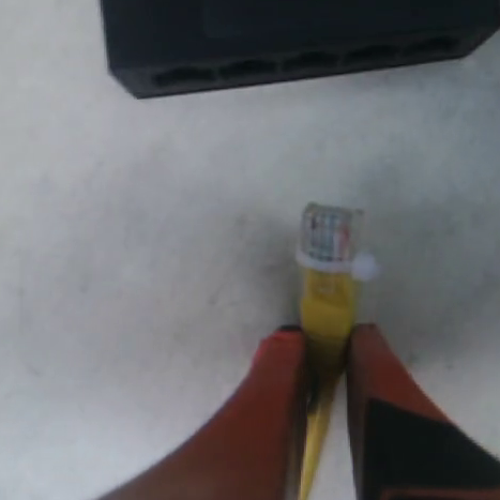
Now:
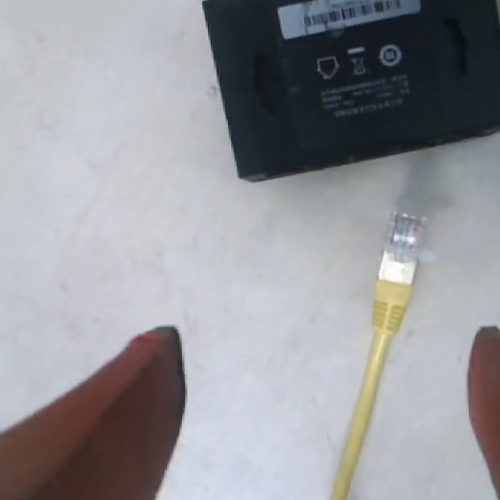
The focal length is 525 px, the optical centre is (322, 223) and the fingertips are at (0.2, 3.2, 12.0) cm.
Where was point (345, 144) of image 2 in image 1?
[270, 33]
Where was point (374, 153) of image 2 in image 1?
[311, 59]
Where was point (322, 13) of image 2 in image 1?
out of view
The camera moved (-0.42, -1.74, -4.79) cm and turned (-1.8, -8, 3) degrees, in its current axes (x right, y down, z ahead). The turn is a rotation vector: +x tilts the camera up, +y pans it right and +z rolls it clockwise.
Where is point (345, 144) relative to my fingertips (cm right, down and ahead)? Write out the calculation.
Match in image 1: (270, 33)
Lens distortion: small
Without the rotation = (270, 33) rotated by (1.8, 8, -3) degrees = (333, 16)
Disparity in y = 16 - 144 = -128 px
Pixels from centre = 16 - 223 = -207 px
Depth = (focal length * move down - pixels from centre * move ahead) / disparity = (525 * (-1.74) - (-207) * (-4.79)) / (-128) = (-913.5 - 991.53) / (-128) = -1905.03 / (-128) = 14.9 cm
Right of the camera = (x - centre x) * depth / focal length = (345 - 322) * 14.9 / 525 = 0.7 cm
Down from the camera = (y - centre y) * depth / focal length = (144 - 223) * 14.9 / 525 = -2.2 cm
From the fingertips = (right, down, depth) - fingertips = (0.7, -2.2, 14.9) - (0.2, 3.2, 12.0) = (0.5, -5.4, 2.9) cm
Between the fingers? no
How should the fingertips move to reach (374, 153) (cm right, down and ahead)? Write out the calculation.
Match in image 1: (311, 59)
Lens distortion: small
Without the rotation = (311, 59) rotated by (1.8, 8, -3) degrees = (376, 39)
Disparity in y = 39 - 153 = -114 px
Pixels from centre = 39 - 223 = -184 px
Depth = (focal length * move down - pixels from centre * move ahead) / disparity = (525 * (-1.74) - (-184) * (-4.79)) / (-114) = (-913.5 - 881.36) / (-114) = -1794.86 / (-114) = 15.7 cm
Right of the camera = (x - centre x) * depth / focal length = (374 - 322) * 15.7 / 525 = 1.6 cm
Down from the camera = (y - centre y) * depth / focal length = (153 - 223) * 15.7 / 525 = -2.1 cm
From the fingertips = (right, down, depth) - fingertips = (1.6, -2.1, 15.7) - (0.2, 3.2, 12.0) = (1.4, -5.3, 3.7) cm
Between the fingers? no
